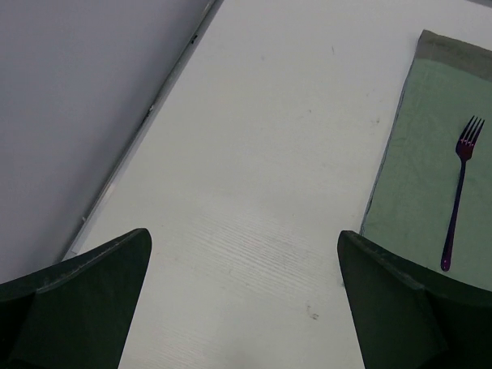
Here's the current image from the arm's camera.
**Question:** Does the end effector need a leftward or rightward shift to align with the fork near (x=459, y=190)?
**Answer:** Right

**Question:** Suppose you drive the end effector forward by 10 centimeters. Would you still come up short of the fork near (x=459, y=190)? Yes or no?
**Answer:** Yes

